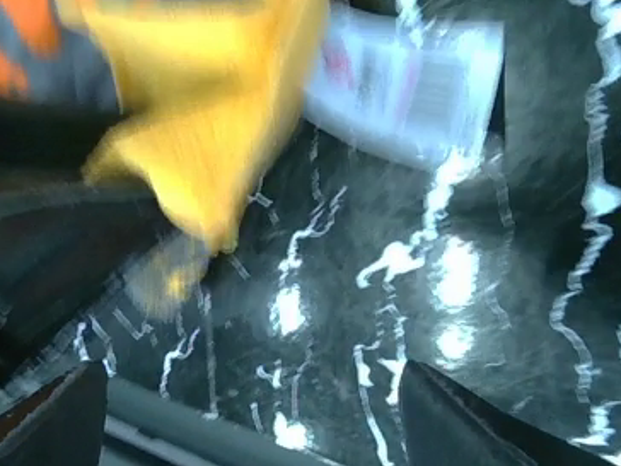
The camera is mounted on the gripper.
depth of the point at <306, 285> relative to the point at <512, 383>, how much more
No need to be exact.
32 mm

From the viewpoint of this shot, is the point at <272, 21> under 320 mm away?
yep

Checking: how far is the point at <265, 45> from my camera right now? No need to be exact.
184 mm

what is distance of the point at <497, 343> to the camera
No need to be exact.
183 mm

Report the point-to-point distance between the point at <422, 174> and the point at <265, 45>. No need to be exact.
55 mm

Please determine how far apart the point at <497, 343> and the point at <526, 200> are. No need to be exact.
40 mm

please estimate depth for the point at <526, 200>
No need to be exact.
169 mm

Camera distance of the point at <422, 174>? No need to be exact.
183 mm

